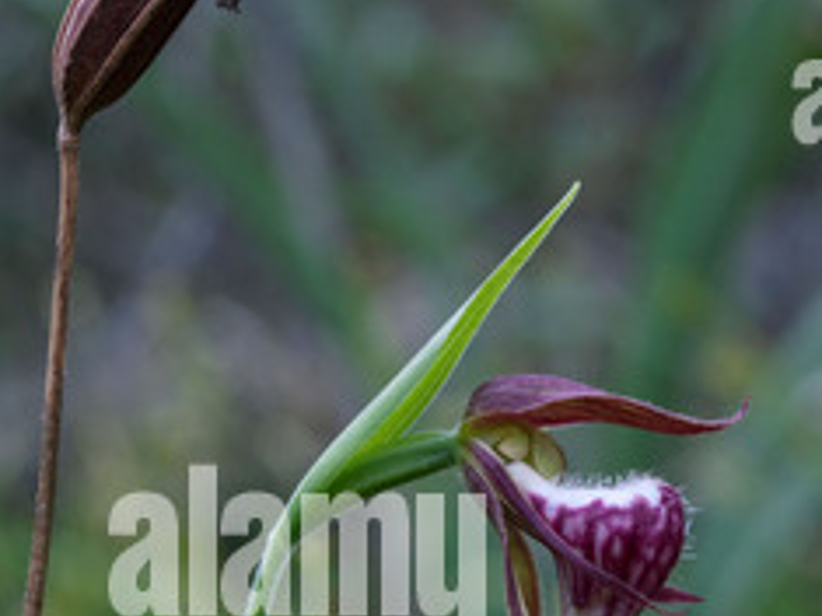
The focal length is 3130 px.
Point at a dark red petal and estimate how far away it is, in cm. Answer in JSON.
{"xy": [578, 407], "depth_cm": 24.9}
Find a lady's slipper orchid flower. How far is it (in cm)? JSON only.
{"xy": [575, 516], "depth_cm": 24.1}
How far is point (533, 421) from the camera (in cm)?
24.8
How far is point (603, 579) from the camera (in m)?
0.239
